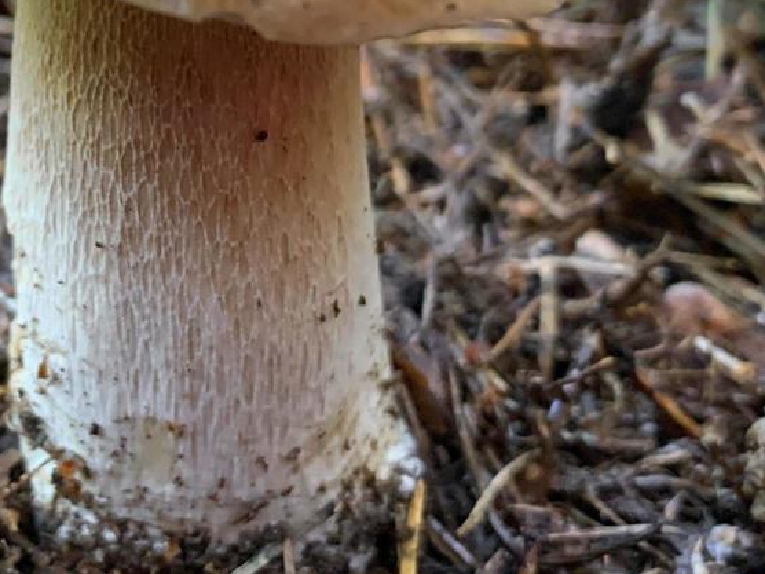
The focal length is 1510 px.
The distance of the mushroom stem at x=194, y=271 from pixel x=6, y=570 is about 4.4 centimeters.
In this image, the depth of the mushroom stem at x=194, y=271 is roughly 16.5 centimeters.
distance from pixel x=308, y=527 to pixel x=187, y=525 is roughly 1.5 centimeters
